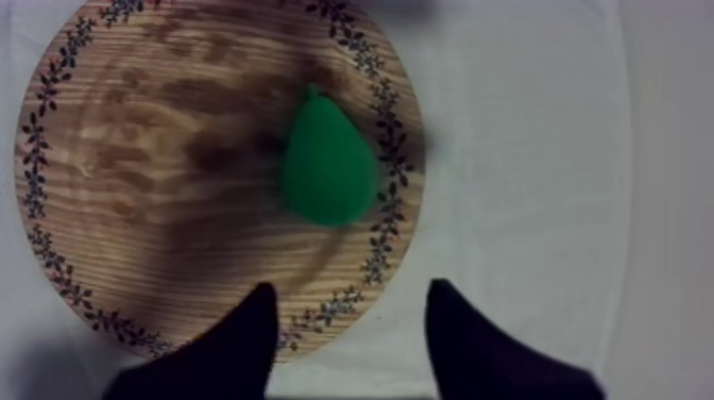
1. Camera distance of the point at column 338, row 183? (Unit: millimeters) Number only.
239
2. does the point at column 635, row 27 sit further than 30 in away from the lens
no
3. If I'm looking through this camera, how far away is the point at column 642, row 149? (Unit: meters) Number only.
0.351
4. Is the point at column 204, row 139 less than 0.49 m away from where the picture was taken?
yes
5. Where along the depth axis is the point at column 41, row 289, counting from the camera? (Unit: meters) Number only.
0.243
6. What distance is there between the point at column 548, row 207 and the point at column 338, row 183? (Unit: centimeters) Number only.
20.5
